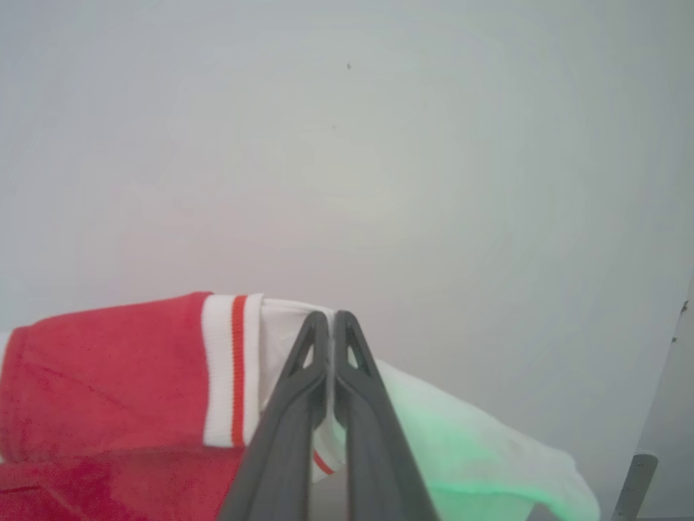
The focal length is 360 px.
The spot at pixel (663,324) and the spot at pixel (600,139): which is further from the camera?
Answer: spot at pixel (663,324)
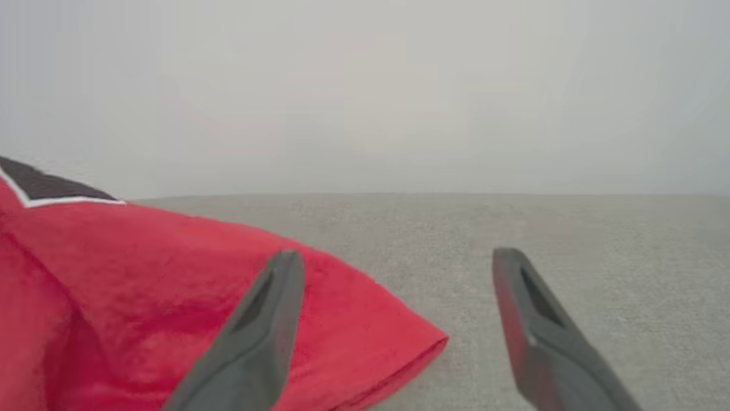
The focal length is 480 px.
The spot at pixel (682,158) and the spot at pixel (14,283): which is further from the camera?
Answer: spot at pixel (682,158)
